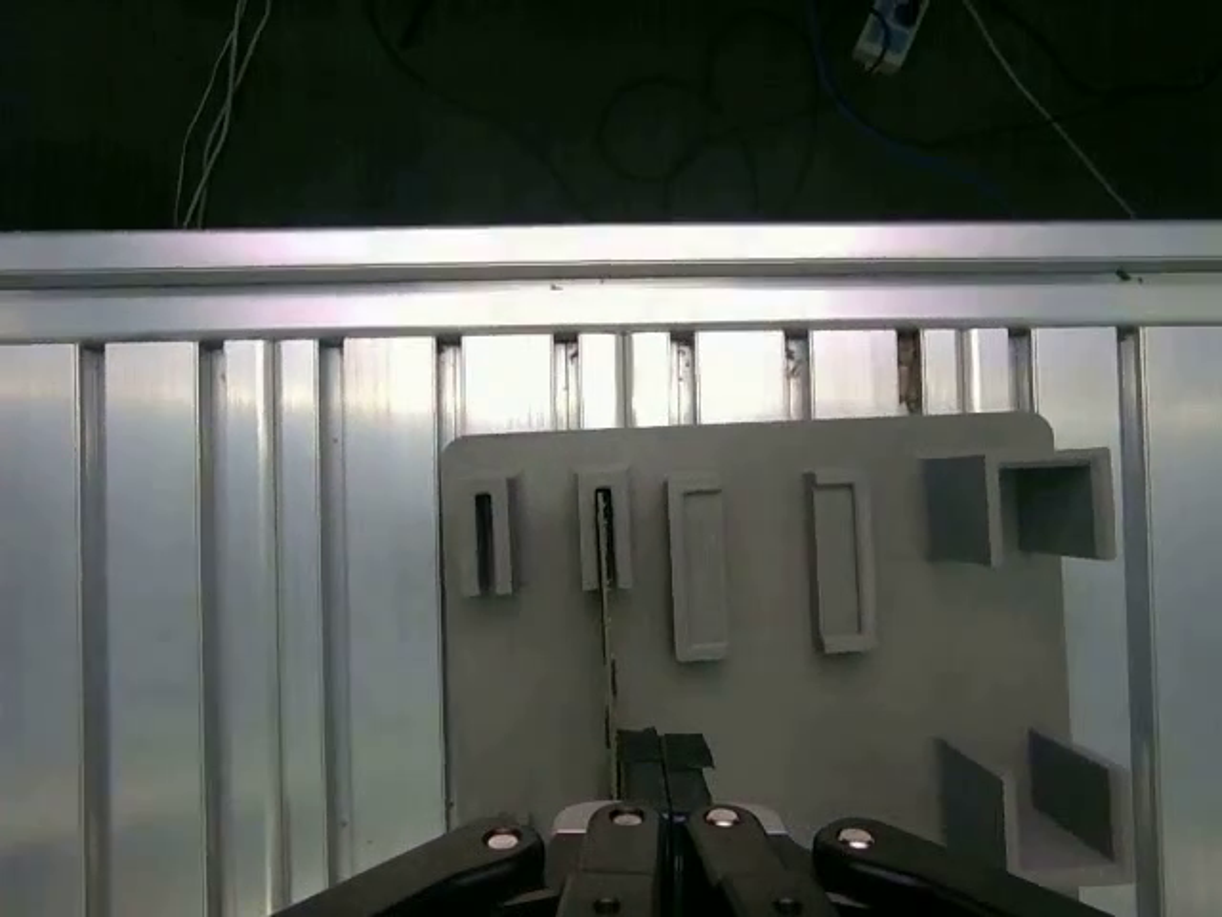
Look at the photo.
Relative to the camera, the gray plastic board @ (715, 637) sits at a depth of 24.2 centimetres.
